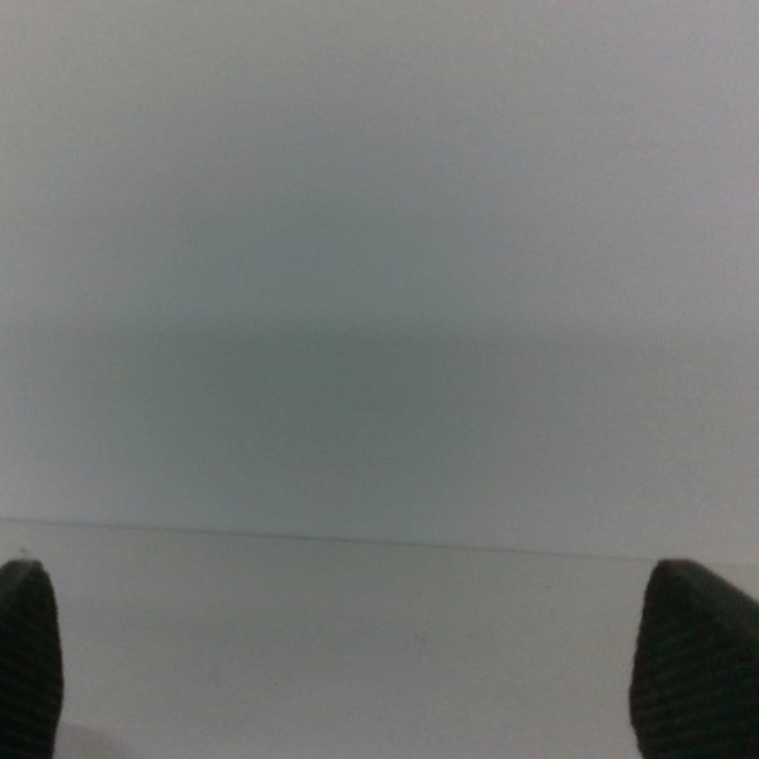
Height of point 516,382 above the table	139 mm
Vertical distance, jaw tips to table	348 mm
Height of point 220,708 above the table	0 mm
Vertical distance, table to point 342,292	200 mm
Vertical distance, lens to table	432 mm
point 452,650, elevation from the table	0 mm
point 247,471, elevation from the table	60 mm
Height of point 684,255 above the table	225 mm
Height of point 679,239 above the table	235 mm
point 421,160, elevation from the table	283 mm
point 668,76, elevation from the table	326 mm
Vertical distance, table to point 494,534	18 mm
